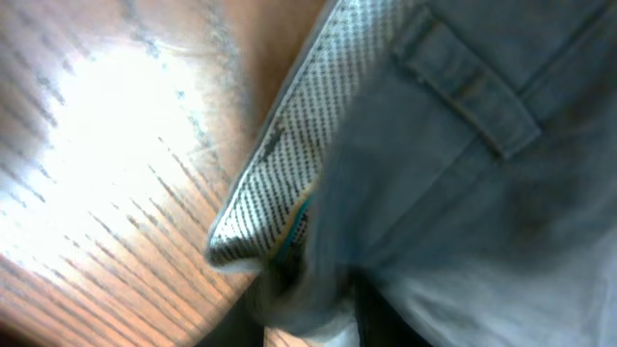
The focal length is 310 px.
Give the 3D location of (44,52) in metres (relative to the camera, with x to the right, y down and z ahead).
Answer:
(-0.058, -0.027, 0.068)

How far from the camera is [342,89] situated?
76 millimetres

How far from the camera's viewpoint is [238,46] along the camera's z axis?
0.236ft

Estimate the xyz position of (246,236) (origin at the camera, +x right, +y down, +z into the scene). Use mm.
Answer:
(-20, 19, 95)

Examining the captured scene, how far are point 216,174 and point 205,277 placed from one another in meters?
0.041

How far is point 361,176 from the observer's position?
0.289 ft

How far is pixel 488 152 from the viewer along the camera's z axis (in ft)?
0.289

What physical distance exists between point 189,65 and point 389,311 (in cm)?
7.2

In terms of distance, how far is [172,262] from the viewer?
4.02 inches

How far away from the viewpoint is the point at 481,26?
0.071 metres

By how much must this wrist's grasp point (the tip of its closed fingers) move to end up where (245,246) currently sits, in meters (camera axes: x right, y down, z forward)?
(-0.019, -0.011, 0.002)

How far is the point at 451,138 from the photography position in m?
0.085

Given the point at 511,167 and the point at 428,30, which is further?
the point at 511,167

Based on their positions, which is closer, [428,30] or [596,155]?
[428,30]

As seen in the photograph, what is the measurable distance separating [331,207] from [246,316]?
3.8cm

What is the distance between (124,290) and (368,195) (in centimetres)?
8.8

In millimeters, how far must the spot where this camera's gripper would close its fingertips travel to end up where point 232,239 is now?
27

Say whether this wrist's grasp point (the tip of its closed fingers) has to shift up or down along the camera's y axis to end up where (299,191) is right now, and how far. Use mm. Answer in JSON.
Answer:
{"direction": "up", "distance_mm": 29}

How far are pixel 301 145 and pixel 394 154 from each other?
2.6cm

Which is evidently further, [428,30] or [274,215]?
[274,215]

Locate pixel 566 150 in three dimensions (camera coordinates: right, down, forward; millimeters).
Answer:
(75, -7, 91)

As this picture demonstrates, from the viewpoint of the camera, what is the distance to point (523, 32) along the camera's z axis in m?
0.073

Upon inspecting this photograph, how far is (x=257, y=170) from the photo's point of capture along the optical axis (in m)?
0.085

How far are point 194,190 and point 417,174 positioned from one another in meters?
0.064

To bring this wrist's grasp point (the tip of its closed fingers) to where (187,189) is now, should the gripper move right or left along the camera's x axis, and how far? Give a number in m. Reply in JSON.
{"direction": "left", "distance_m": 0.034}
